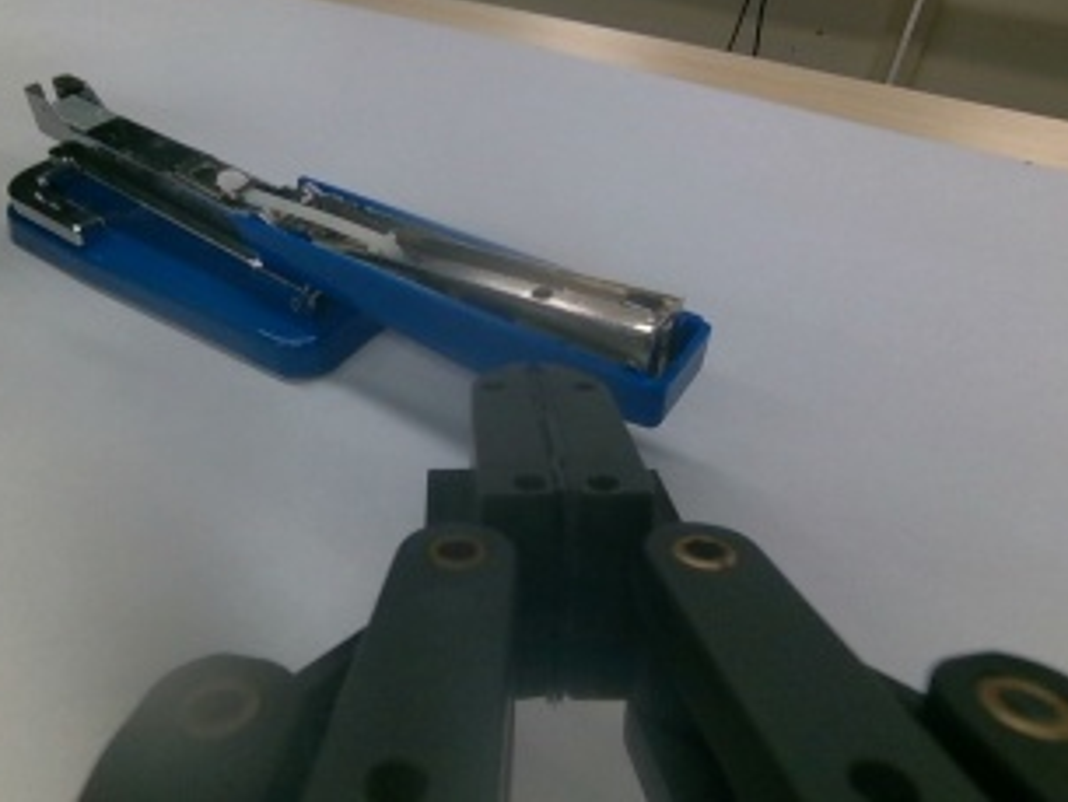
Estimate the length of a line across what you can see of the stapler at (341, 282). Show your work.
Physical span: about 4.5 cm
Edges: (308, 375), (372, 200)
Apparent span = sqrt((372 - 308)^2 + (375 - 200)^2) = 186 px
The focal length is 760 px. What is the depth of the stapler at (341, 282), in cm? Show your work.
Depth = focal length * physical span / apparent span = 760 * 4.5 / 186 = 18.4 cm
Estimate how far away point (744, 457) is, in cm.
16.8
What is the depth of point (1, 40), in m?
0.369
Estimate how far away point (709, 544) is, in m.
0.068
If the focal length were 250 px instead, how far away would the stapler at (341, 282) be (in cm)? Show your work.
Depth = focal length * physical span / apparent span = 250 * 4.5 / 186 = 6.0 cm
